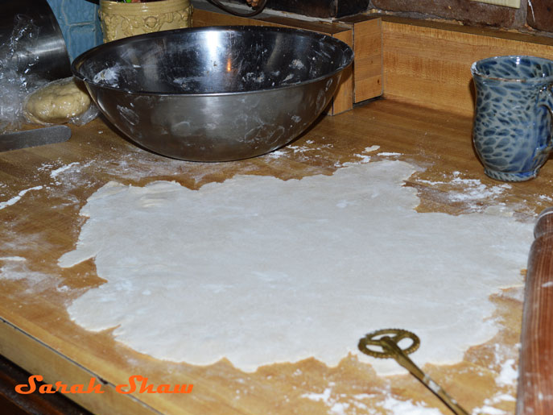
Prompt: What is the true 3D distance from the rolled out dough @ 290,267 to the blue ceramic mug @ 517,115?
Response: ~30.2 centimeters

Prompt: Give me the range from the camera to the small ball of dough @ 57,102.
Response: ~125.8 centimeters

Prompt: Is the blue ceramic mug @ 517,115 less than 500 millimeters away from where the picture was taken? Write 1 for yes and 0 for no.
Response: 0

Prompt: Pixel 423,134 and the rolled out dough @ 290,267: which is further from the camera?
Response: Pixel 423,134

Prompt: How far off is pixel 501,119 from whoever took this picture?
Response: ~103.8 centimeters

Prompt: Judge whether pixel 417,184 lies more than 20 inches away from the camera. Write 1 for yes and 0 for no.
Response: 1

